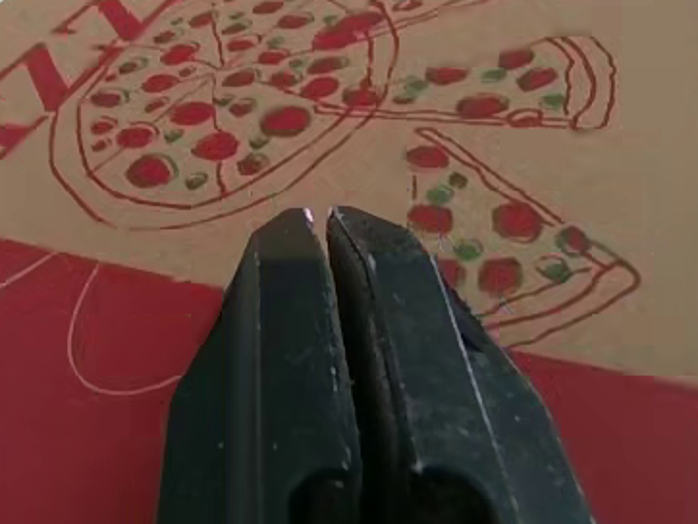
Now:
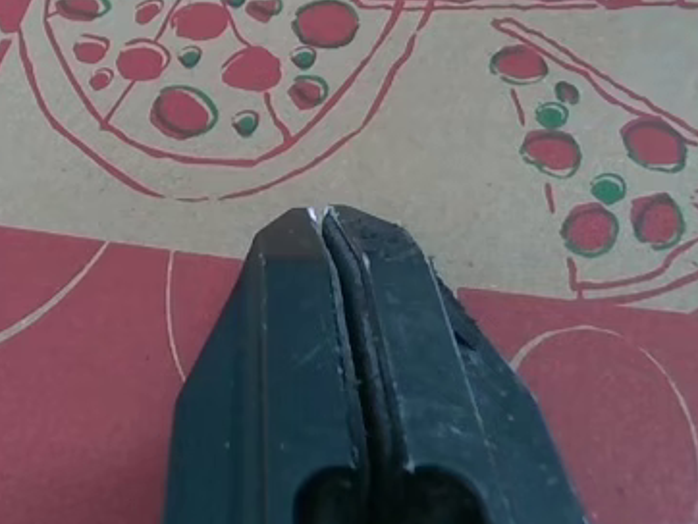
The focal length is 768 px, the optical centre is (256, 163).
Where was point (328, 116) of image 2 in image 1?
[260, 181]
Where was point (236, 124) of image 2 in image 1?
[188, 181]
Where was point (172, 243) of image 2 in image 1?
[103, 256]
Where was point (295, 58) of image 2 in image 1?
[252, 142]
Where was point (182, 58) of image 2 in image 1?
[166, 136]
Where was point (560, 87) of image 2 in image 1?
[453, 176]
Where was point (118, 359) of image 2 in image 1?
[27, 329]
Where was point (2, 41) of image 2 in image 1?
[42, 116]
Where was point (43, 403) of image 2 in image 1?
out of view
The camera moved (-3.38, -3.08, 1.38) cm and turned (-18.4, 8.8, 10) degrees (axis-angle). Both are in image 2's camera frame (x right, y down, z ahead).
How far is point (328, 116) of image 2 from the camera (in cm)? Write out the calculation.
Match in image 1: (260, 181)
Lens distortion: small
Without the rotation = (260, 181) rotated by (18.4, -8.8, -10) degrees = (119, -63)
Parallax in x = 119 - 328 = -209 px
Pixels from centre = 119 - 256 = -137 px
Depth = (focal length · move right - pixels from centre · move ahead) / parallax = (768 · (-3.38) - (-137) · 1.38) / (-209) = (-2595.84 - (-189.06)) / (-209) = -2406.78 / (-209) = 11.5 cm
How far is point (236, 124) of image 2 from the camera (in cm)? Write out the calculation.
Match in image 1: (188, 181)
Lens distortion: small
Without the rotation = (188, 181) rotated by (18.4, -8.8, -10) degrees = (42, -51)
Parallax in x = 42 - 236 = -194 px
Pixels from centre = 42 - 256 = -214 px
Depth = (focal length · move right - pixels from centre · move ahead) / parallax = (768 · (-3.38) - (-214) · 1.38) / (-194) = (-2595.84 - (-295.32)) / (-194) = -2300.52 / (-194) = 11.9 cm
